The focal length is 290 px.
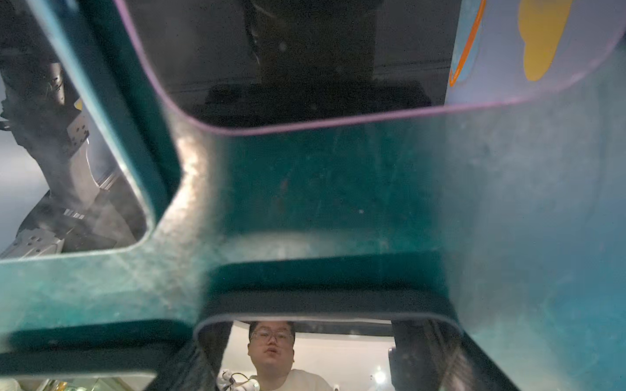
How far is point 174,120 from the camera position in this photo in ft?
0.178

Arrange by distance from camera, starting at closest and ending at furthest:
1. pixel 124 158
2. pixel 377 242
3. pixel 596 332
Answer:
1. pixel 124 158
2. pixel 377 242
3. pixel 596 332

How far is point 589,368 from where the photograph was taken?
4.31 inches

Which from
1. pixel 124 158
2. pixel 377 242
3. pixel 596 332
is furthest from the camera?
pixel 596 332

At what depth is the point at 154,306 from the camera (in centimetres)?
9.1

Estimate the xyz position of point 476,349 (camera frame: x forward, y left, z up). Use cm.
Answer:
(7.9, -4.3, -3.8)

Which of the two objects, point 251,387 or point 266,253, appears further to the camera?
point 251,387

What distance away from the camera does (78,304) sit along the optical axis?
0.091 metres

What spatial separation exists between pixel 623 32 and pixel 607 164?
0.027 metres

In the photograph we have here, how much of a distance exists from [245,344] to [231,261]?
0.027m

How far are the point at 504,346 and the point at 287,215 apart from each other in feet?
0.292

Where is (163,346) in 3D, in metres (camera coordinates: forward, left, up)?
(0.097, 0.046, -0.044)

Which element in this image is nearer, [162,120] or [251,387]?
[162,120]

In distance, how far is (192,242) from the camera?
0.245 ft

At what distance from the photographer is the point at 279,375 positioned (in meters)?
0.097

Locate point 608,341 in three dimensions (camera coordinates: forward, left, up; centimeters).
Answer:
(9.9, -9.9, -4.6)

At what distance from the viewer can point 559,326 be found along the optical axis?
0.094 m

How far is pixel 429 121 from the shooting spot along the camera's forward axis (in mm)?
54

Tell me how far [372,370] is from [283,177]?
0.066m

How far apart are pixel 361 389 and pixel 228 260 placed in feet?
0.198

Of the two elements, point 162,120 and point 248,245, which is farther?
point 248,245

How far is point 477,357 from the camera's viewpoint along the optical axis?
0.251 feet

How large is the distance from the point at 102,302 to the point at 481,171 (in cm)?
10.7
